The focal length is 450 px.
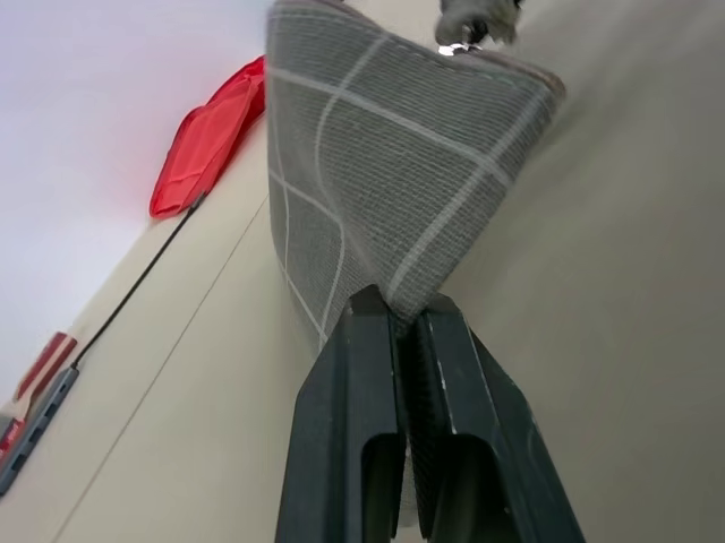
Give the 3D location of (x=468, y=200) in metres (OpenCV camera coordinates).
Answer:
(0.019, -0.013, 0.078)

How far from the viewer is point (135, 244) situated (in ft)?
2.274

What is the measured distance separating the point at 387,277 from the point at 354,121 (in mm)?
41

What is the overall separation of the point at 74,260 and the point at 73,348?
0.163 meters

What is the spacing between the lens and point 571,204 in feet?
0.460

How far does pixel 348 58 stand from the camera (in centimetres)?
10.6

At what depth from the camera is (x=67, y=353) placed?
1.706 feet

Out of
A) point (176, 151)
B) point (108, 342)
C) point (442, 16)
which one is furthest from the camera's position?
point (176, 151)

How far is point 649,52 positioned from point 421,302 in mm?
152

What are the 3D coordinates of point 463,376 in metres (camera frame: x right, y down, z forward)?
(0.015, 0.015, 0.065)

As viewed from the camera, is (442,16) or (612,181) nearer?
(612,181)

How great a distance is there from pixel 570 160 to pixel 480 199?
0.097 meters

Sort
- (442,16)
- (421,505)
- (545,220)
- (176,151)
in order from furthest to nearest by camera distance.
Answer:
(176,151), (442,16), (545,220), (421,505)

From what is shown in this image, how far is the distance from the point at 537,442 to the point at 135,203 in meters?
0.754

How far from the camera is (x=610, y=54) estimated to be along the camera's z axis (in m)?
0.176

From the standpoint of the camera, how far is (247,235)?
0.355m

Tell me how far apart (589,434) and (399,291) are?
5.4cm

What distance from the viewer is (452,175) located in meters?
0.080

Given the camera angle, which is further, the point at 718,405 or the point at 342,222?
the point at 342,222

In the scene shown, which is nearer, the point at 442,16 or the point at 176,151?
the point at 442,16

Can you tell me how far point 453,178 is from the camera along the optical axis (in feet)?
0.263

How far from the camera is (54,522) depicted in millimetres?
267

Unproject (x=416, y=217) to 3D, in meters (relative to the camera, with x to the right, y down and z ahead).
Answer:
(0.011, -0.010, 0.084)
